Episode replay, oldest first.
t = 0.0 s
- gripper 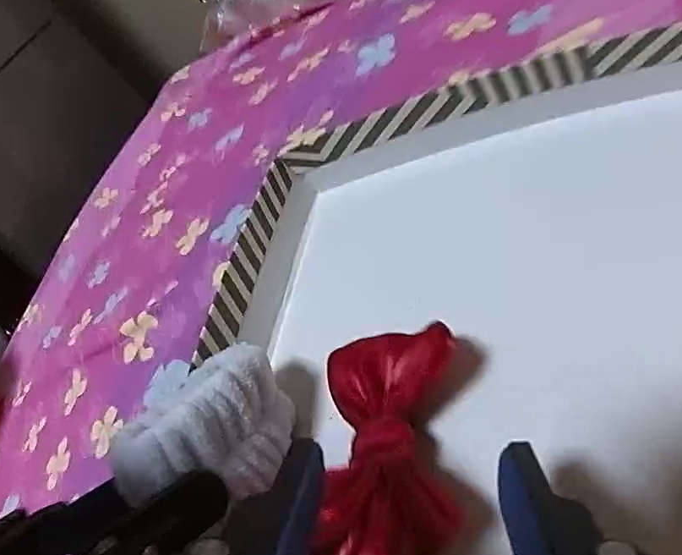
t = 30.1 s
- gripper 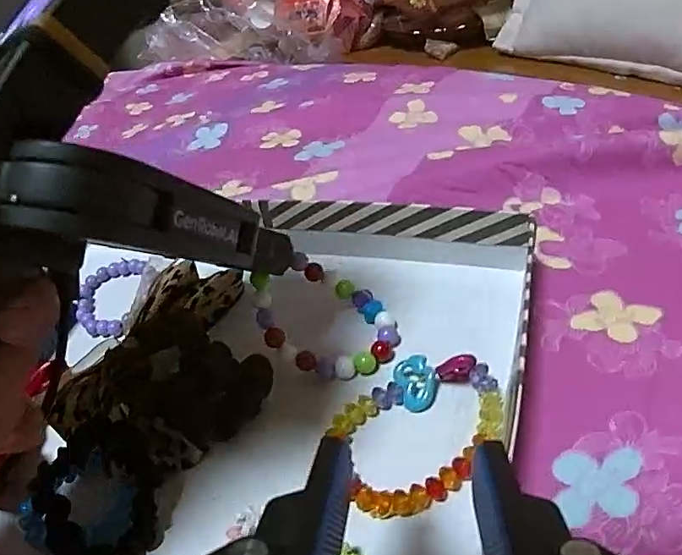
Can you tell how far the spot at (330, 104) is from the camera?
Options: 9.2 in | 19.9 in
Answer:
19.9 in
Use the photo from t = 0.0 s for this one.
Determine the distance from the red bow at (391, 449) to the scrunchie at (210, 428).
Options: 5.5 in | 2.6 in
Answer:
2.6 in
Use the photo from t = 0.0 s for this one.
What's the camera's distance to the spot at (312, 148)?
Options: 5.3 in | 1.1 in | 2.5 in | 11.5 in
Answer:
11.5 in
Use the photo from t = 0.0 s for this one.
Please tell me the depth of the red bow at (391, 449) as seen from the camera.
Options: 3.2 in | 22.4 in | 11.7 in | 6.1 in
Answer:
6.1 in
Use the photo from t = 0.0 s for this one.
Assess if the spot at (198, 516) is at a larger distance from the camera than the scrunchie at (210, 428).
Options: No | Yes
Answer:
No
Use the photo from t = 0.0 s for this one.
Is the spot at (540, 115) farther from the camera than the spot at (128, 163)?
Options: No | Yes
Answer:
No
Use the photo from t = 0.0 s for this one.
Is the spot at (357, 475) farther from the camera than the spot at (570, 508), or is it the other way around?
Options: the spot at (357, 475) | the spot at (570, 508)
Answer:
the spot at (357, 475)
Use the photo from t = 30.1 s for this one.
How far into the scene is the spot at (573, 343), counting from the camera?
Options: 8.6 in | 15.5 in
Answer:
8.6 in
